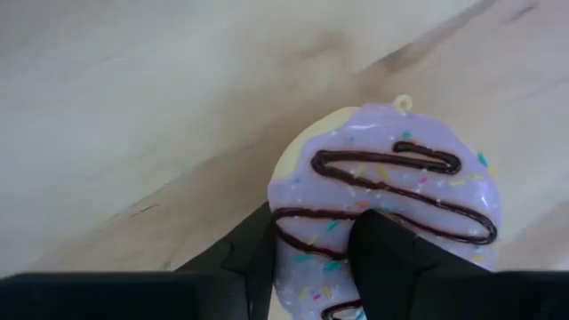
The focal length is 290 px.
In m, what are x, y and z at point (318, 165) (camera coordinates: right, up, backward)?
(0.010, -0.001, -0.086)

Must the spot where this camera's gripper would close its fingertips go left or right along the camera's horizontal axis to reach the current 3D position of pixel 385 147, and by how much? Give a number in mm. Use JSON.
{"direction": "right", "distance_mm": 19}

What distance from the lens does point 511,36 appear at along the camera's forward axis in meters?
0.119

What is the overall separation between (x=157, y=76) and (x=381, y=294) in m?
0.102

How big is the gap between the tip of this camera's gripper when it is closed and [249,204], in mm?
26

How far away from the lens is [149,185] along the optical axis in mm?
111

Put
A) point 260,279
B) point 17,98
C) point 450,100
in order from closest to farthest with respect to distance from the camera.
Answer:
point 260,279
point 17,98
point 450,100

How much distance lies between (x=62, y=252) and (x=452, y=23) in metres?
0.180

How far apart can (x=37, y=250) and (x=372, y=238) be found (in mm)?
124

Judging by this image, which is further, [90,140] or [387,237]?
[90,140]

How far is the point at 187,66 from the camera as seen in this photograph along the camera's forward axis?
0.106 m

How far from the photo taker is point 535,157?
0.427 feet

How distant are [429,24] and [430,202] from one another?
0.074m

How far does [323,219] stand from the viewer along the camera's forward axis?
88 millimetres

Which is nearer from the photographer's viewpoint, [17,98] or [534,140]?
[17,98]

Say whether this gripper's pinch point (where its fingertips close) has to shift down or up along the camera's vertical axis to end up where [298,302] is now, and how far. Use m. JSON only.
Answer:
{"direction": "down", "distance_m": 0.027}

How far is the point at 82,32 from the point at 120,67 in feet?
0.054

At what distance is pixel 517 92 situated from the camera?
0.124m

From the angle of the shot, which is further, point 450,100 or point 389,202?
point 450,100

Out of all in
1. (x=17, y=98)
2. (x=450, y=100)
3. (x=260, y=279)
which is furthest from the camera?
(x=450, y=100)

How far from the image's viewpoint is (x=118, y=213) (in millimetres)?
112

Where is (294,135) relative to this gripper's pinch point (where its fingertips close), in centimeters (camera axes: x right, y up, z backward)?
(-0.7, 3.0, -0.6)

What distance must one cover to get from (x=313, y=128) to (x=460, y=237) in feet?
0.187

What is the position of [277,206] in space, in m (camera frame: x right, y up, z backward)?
(-0.003, -0.013, -0.089)

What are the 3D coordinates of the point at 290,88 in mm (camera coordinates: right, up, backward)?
(2, 29, -112)

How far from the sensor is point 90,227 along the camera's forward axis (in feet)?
0.364

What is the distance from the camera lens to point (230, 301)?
4.6cm
